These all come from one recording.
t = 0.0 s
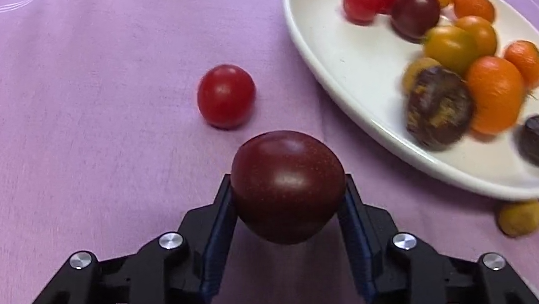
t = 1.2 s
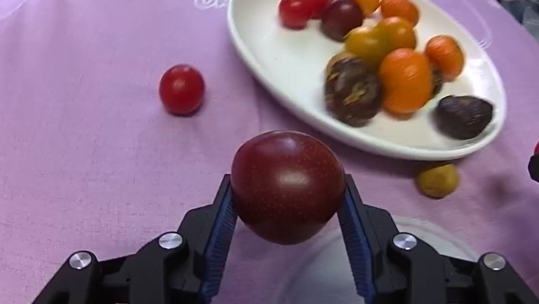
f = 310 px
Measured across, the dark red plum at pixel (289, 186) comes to 4 centimetres.
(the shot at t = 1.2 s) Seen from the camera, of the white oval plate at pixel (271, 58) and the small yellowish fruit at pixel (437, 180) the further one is the white oval plate.
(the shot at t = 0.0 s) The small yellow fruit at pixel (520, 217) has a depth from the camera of 12 centimetres.
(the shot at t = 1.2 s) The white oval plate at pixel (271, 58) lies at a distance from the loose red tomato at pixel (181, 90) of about 8 centimetres.
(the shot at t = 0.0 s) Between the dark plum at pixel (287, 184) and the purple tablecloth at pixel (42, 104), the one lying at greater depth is the purple tablecloth.
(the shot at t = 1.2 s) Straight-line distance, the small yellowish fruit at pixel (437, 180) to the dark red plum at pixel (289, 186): 13 centimetres.
